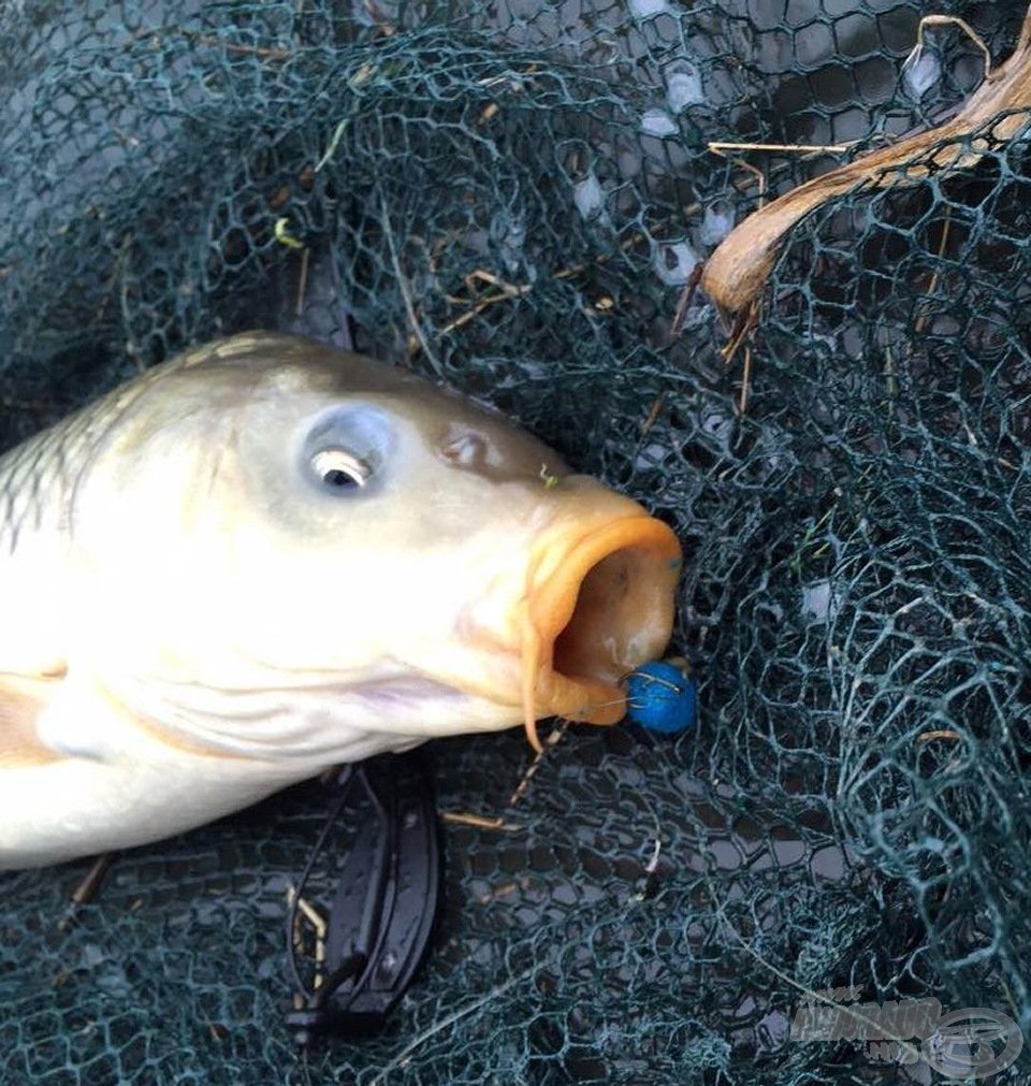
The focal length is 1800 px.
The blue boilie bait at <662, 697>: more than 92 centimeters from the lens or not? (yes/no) no
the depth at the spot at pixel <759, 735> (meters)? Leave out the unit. 0.374
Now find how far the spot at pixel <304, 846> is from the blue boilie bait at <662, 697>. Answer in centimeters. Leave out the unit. 11.4
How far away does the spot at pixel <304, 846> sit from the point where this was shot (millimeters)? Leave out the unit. 449
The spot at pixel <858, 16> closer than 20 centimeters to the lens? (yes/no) no
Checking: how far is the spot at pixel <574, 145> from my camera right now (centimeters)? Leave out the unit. 40.3
